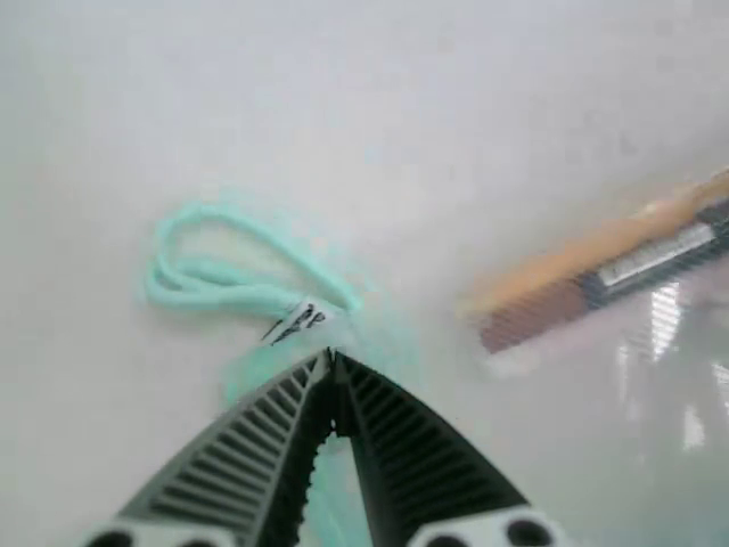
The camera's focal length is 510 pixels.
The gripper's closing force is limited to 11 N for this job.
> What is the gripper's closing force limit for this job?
The closing force limit is 11 N.
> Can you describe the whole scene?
Two dark ribbed gripper fingers reach in from the bottom of a slightly blurry view of a pale surface. A mint-green cord lies in a loop near the middle, with a small white label that has dark marks on it. On the right is shiny clear plastic with an orange-tan, brown and dark grey item in or under it.
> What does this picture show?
It shows a black ribbed gripper over a pale surface, near a looped mint-green cord with a small white tag and a clear plastic-wrapped item on the right.
> Measure the point seen at (672,377) to pixel (158,500), straight line.
14.8 centimeters.
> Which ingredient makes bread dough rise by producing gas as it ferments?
Yeast makes bread dough rise.
> How far off is the point seen at (672,377) from whoever took this picture?
15.8 centimeters.
